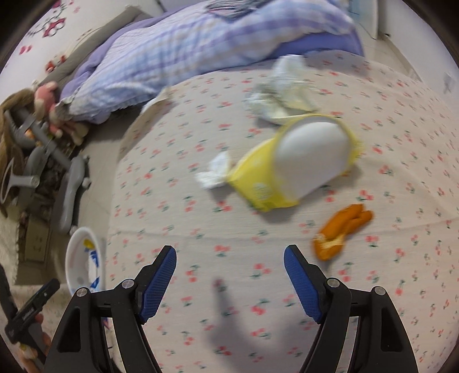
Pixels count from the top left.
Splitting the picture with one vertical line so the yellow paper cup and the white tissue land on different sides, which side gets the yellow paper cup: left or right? Right
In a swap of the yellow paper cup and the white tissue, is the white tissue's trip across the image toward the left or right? Right
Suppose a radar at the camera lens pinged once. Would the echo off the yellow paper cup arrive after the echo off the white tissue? No
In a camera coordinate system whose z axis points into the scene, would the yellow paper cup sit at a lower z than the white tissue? Yes
